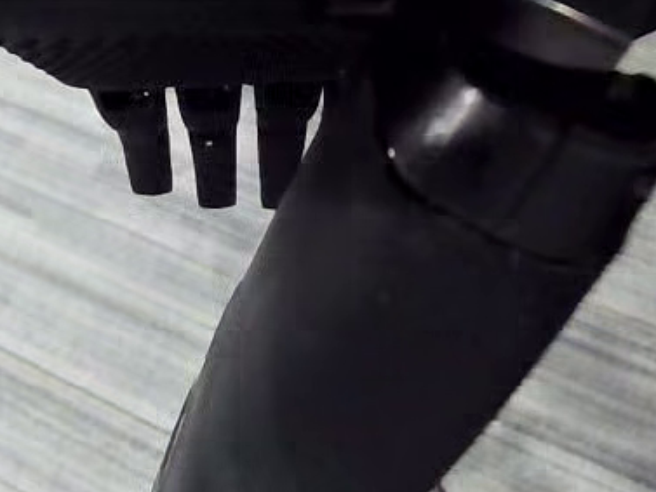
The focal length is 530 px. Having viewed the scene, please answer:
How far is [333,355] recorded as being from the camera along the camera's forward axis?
8.0 centimetres

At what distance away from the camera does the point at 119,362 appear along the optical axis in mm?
614

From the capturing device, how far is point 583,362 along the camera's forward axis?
24.57 inches

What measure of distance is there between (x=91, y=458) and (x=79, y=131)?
1.371ft

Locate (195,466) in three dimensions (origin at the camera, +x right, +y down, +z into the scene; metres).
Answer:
(-0.032, 0.052, 0.125)

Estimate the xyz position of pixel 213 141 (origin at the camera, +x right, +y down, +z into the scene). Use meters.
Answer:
(-0.034, -0.031, 0.149)

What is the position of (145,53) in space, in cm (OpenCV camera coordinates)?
(-2.4, -2.5, 6.5)

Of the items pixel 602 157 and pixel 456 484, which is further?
pixel 456 484

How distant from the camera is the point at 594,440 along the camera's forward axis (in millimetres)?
608

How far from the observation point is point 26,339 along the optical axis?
2.026ft

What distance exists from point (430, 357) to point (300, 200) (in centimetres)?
2.7

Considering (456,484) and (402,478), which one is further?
(456,484)

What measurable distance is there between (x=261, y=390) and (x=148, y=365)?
0.570 metres

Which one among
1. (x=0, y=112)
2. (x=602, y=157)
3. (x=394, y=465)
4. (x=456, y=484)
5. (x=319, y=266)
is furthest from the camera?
(x=0, y=112)

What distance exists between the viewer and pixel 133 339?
62.0 centimetres

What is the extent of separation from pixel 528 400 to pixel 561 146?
0.617 meters

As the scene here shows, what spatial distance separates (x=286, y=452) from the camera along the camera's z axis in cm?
10.3

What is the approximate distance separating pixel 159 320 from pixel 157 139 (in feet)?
1.687

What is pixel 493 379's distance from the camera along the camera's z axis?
0.078 meters

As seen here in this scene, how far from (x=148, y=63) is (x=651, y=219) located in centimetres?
71.5

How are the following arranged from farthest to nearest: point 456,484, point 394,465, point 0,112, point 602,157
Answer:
point 0,112
point 456,484
point 394,465
point 602,157

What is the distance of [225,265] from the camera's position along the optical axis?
64.1 cm

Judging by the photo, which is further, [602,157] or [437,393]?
[437,393]
